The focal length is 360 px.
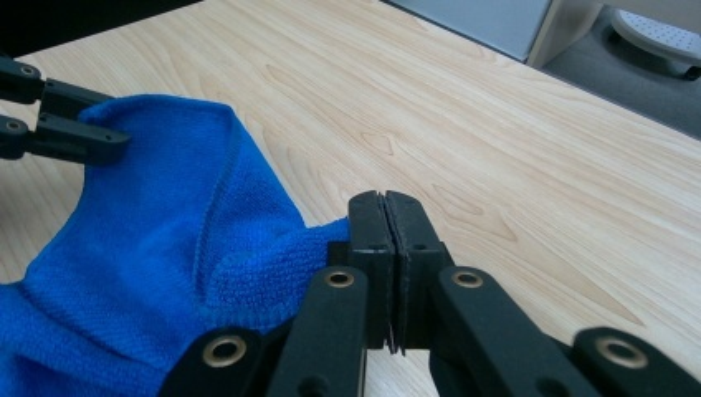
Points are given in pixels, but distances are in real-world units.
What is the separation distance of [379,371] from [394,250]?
4.25 inches

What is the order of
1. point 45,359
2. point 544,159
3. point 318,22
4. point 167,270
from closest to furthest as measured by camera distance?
point 45,359, point 167,270, point 544,159, point 318,22

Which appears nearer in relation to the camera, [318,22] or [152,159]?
[152,159]

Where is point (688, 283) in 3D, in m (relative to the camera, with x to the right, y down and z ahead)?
(0.189, 0.048, 0.200)

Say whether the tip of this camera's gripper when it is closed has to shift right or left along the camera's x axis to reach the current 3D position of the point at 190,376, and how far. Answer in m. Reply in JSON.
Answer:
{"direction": "left", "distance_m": 0.031}

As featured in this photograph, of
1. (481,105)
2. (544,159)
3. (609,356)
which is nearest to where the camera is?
(609,356)

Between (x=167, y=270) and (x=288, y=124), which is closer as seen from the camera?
(x=167, y=270)

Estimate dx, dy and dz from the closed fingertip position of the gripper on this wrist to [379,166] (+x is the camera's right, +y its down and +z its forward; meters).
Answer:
(0.012, -0.029, 0.139)

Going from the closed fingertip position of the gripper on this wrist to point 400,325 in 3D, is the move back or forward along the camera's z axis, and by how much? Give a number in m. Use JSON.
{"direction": "back", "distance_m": 0.032}

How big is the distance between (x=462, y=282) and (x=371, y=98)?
0.828 ft

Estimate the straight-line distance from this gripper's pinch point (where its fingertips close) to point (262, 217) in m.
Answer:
0.088

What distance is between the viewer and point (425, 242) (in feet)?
0.268

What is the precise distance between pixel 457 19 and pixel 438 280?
159.0 centimetres

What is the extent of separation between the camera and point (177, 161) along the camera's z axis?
0.204 meters

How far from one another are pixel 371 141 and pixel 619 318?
0.182 metres

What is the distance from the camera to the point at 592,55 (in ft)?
4.853

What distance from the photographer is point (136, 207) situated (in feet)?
0.647

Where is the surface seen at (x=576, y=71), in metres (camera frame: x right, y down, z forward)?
(0.891, -0.496, 1.404)

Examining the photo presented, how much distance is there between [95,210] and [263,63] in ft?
0.652

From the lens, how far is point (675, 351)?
176 mm

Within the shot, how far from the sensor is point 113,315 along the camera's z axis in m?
0.163

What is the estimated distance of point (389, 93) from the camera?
0.306 m

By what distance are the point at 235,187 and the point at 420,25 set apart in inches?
11.90

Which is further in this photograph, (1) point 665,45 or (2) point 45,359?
(1) point 665,45

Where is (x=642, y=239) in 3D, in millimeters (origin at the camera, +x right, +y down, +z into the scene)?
(179, 25, 218)

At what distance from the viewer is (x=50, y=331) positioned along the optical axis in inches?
5.66

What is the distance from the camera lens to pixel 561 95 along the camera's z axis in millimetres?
311
